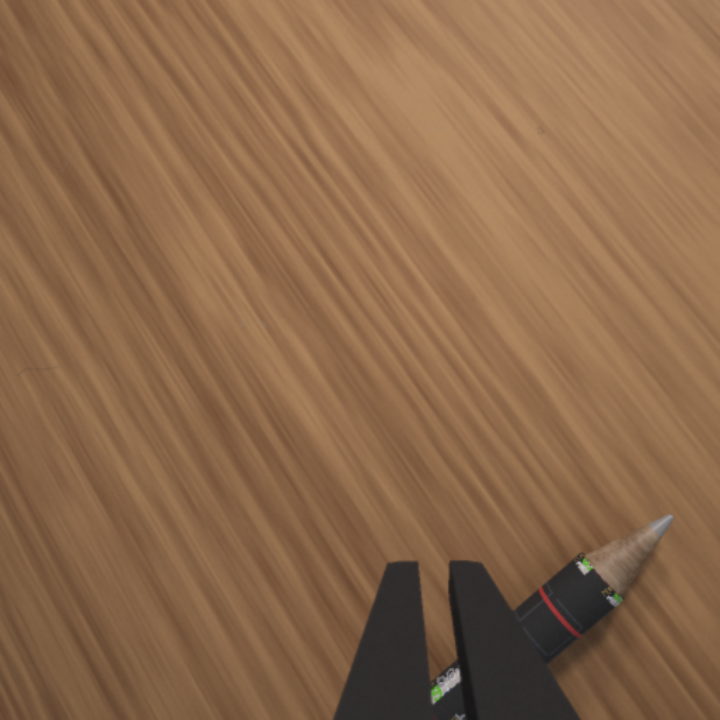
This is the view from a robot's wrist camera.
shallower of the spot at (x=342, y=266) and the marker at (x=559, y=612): The marker at (x=559, y=612)
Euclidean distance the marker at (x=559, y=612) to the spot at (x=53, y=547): 207mm
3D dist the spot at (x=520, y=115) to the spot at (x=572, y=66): 25mm
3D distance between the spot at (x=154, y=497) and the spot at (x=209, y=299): 86mm
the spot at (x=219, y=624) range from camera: 229mm
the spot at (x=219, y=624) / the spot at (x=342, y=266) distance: 151mm
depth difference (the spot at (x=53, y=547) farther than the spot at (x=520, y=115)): 36mm
